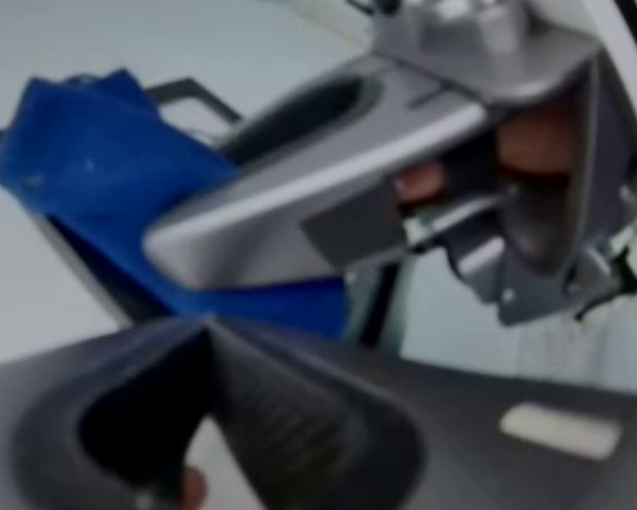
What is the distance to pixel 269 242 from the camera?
4.09 inches

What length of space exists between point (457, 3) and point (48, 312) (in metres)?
0.175

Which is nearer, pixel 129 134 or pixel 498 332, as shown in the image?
pixel 129 134

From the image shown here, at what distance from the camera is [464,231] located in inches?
5.72

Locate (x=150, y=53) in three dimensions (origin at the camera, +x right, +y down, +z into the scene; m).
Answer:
(-0.131, -0.162, 0.220)

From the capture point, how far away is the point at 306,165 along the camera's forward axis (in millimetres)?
100

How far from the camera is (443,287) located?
253mm

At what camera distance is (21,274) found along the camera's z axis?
9.6 centimetres

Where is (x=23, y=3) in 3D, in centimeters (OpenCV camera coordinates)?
(-24.2, -20.6, 16.1)

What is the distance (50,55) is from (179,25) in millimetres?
173

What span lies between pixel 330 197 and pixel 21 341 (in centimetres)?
11.0

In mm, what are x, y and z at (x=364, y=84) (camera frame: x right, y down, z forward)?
(20, -61, 120)

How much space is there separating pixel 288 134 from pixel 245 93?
15.9 centimetres

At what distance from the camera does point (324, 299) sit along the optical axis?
14.0 cm

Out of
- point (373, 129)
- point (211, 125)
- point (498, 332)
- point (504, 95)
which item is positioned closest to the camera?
point (504, 95)

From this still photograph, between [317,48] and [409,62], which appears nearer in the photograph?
[409,62]

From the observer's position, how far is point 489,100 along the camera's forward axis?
0.084 metres

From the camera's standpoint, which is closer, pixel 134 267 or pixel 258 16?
pixel 134 267

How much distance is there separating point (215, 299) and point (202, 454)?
5.3 cm

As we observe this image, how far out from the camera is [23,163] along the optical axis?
0.082 m

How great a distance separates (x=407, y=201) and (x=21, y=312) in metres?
0.133

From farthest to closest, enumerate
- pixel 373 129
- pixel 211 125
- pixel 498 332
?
pixel 498 332
pixel 211 125
pixel 373 129

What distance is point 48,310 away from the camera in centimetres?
9.8
